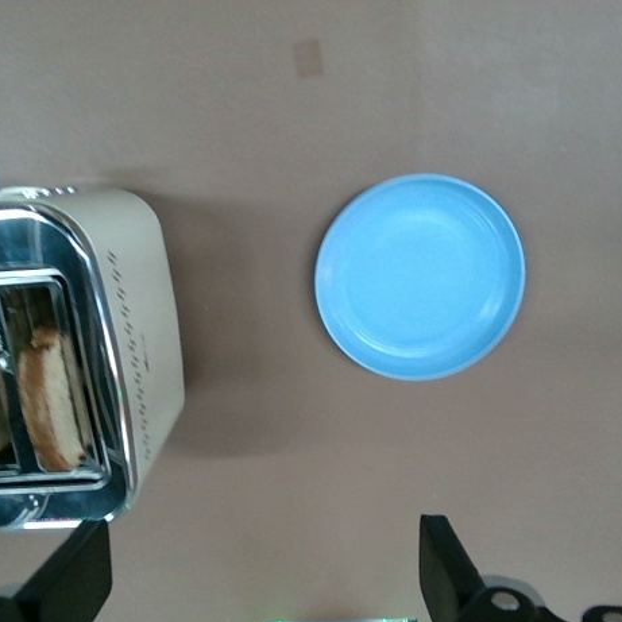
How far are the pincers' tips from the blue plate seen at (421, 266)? 0.389m
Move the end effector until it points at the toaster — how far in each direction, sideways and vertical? Left by 0.141m, then up by 0.092m
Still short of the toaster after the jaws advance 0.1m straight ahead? Yes
